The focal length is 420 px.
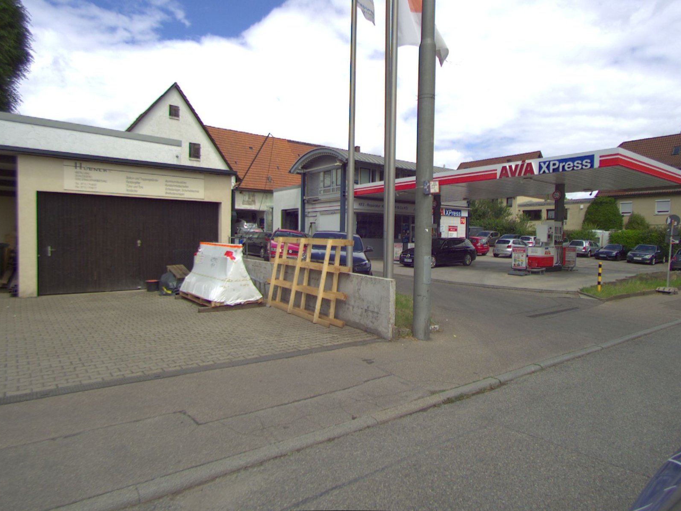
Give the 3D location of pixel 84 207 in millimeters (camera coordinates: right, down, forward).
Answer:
(-6584, -1187, 10905)

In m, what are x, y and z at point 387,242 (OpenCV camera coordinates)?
(1.12, -0.29, 9.94)

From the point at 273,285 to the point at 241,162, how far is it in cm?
3301

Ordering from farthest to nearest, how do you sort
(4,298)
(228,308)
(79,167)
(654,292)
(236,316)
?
(654,292) → (79,167) → (4,298) → (228,308) → (236,316)

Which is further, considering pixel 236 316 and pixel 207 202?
pixel 207 202

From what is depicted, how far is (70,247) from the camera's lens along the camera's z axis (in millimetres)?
10719

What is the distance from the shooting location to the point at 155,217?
1198cm

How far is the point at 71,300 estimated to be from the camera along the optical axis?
973cm

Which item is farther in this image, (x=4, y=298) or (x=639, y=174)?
(x=639, y=174)

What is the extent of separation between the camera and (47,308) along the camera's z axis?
866 cm

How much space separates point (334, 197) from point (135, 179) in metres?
16.8

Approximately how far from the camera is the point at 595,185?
2054 centimetres

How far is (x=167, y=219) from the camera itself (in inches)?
479

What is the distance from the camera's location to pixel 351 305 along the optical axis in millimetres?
7634

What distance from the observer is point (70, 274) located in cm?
1073

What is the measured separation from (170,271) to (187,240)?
147 cm

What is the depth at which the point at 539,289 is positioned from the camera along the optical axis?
1331 cm

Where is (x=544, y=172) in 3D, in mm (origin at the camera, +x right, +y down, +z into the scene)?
(8033, -3149, 16535)

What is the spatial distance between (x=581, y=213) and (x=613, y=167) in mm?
39139

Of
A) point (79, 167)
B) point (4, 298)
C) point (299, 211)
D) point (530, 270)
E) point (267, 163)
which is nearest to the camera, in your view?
point (4, 298)

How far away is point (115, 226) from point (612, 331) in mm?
11817

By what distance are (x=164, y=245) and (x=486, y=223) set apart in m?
41.9

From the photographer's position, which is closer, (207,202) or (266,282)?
(266,282)
